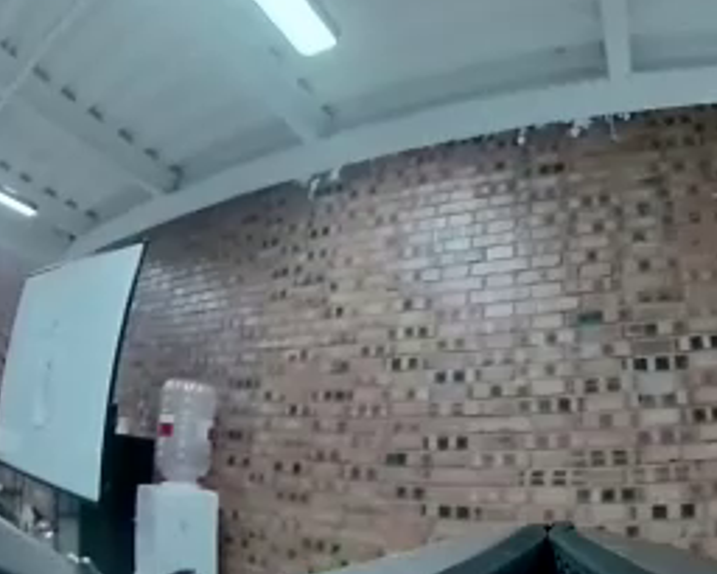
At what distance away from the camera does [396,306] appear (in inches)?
91.13

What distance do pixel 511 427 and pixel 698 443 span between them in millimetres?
824

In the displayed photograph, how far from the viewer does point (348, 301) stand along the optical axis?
2518mm

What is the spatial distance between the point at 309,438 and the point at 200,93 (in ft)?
8.87

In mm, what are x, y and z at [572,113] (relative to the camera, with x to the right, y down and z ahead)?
(1149, -1041, 2131)

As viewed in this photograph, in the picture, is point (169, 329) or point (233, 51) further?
point (169, 329)

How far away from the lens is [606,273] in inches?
66.90

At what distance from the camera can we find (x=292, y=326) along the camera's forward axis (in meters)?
2.71

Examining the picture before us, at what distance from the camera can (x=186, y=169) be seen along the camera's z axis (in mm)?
4436

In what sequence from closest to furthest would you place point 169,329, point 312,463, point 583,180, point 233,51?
point 583,180
point 312,463
point 233,51
point 169,329

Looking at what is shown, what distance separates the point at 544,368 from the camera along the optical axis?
1.72m

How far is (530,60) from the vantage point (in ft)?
8.10

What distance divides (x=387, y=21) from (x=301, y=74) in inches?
31.73

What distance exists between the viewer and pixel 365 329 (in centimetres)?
238.0

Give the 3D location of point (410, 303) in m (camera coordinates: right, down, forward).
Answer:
(0.266, 0.088, 2.270)

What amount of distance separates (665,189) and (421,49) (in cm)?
182.2

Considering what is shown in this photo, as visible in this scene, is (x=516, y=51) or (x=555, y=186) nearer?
(x=555, y=186)

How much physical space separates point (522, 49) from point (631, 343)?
2.03 metres

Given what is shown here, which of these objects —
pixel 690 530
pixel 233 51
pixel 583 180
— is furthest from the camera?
pixel 233 51

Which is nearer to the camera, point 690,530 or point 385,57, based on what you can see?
point 690,530

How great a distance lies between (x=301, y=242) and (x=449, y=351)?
1.35 m

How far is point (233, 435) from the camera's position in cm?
270.2

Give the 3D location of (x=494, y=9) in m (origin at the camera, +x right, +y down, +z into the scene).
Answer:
(0.667, -1.675, 2.223)
